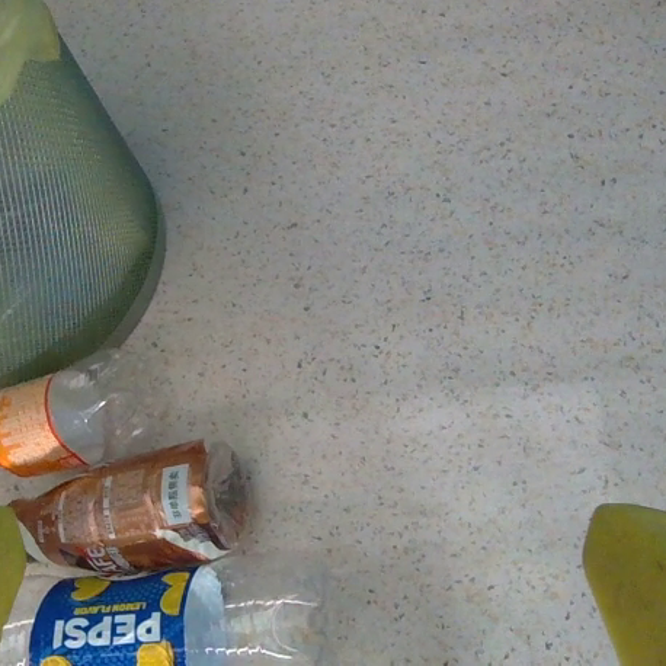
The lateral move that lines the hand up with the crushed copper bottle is 2.4 inches to the left.
